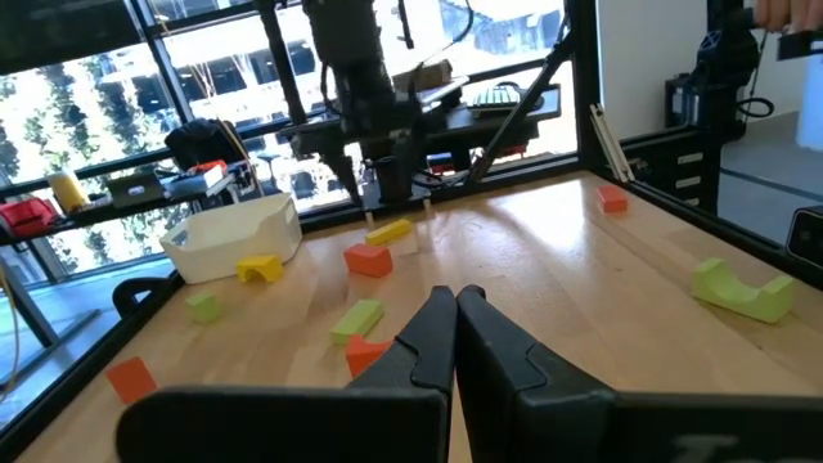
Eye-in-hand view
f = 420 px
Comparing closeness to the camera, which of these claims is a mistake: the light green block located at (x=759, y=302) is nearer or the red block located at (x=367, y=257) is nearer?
the red block is nearer
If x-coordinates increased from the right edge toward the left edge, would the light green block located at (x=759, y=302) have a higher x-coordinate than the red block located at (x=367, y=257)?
no
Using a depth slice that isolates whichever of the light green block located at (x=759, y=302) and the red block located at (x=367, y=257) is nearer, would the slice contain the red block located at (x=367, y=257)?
no
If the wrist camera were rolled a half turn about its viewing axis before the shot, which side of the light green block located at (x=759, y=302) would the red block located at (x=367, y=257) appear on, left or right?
right
